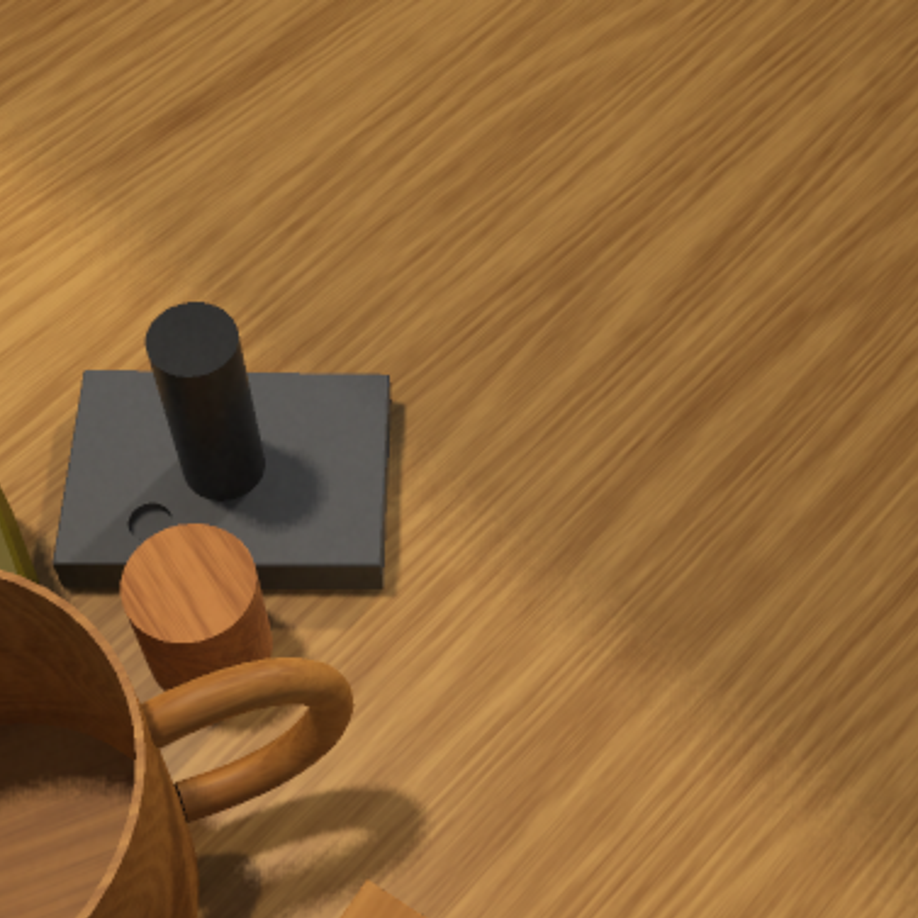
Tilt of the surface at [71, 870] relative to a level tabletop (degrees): 0
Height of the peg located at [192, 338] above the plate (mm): 57
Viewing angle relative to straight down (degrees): 31
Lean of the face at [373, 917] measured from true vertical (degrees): 90
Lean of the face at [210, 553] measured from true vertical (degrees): 90
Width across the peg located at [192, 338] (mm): 21
